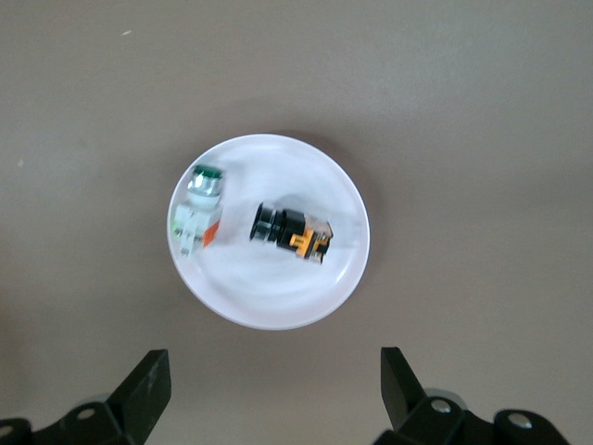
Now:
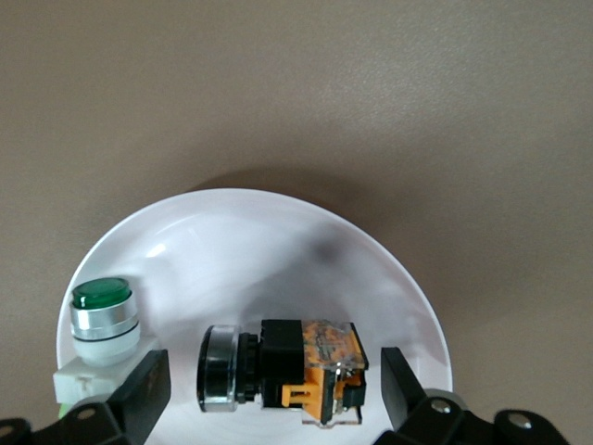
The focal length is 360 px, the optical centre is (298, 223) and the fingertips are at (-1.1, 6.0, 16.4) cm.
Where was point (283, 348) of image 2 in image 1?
[296, 218]
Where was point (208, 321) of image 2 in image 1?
[254, 204]
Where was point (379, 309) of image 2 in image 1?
[343, 218]
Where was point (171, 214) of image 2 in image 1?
[251, 142]
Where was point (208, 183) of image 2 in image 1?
[273, 131]
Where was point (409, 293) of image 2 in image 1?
[359, 213]
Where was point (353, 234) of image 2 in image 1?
[341, 175]
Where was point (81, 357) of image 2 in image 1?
[190, 201]
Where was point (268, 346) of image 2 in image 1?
[289, 217]
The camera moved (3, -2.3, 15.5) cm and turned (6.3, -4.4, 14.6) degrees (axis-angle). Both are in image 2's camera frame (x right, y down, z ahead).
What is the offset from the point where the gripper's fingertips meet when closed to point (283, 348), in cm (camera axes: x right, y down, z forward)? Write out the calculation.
In image 1: (296, 218)
Lens distortion: small
With the camera's turn undone = (296, 218) rotated by (-6.3, 4.4, -14.6) degrees = (327, 254)
Disparity in y = 254 − 348 = -94 px
Pixels from centre = 254 − 223 = 31 px
Depth = (focal length × move down − pixels from centre × move ahead) / disparity = (360 × (-2.3) − 31 × 15.5) / (-94) = (-828 − 480.5) / (-94) = -1308.5 / (-94) = 13.9 cm
Right of the camera = (x − centre x) × depth / focal length = (283 − 298) × 13.9 / 360 = -0.6 cm
Down from the camera = (y − centre y) × depth / focal length = (348 − 223) × 13.9 / 360 = 4.8 cm
Offset = (right, down, depth) − fingertips = (-0.6, 4.8, 13.9) − (-1.1, 6.0, 16.4) = (0.5, -1.2, -2.5) cm
Between the fingers? maybe
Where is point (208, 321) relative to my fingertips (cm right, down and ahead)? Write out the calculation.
In image 1: (254, 204)
Lens distortion: small
With the camera's turn undone = (254, 204) rotated by (-6.3, 4.4, -14.6) degrees = (283, 251)
Disparity in x = 283 − 208 = 75 px
Pixels from centre = 283 − 298 = -15 px
Depth = (focal length × move right − pixels from centre × move ahead) / disparity = (360 × 3 − (-15) × 15.5) / 75 = (1080 − (-232.5)) / 75 = 1312.5 / 75 = 17.5 cm
Right of the camera = (x − centre x) × depth / focal length = (208 − 298) × 17.5 / 360 = -4.4 cm
Down from the camera = (y − centre y) × depth / focal length = (321 − 223) × 17.5 / 360 = 4.8 cm
Offset = (right, down, depth) − fingertips = (-4.4, 4.8, 17.5) − (-1.1, 6.0, 16.4) = (-3.3, -1.2, 1.1) cm
Between the fingers? maybe
